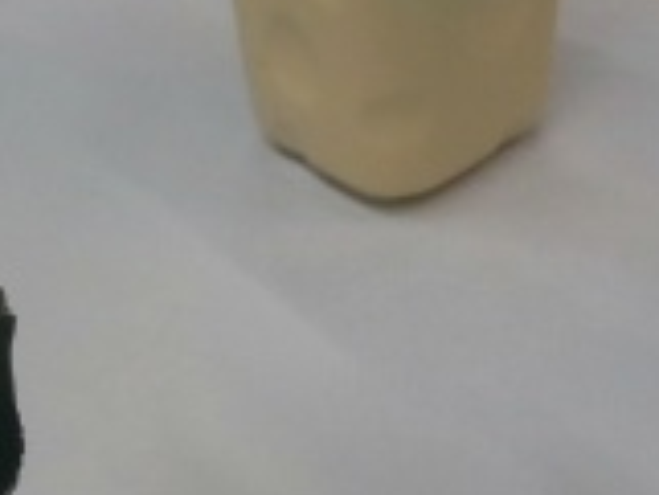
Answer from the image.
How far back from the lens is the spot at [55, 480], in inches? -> 8.5 in
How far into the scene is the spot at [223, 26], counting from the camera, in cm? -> 39.9 cm
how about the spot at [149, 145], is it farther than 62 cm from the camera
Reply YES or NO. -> NO
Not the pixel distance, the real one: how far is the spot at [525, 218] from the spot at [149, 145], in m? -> 0.141 m
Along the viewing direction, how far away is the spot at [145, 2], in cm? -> 42.6 cm
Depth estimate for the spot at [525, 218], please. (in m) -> 0.279 m
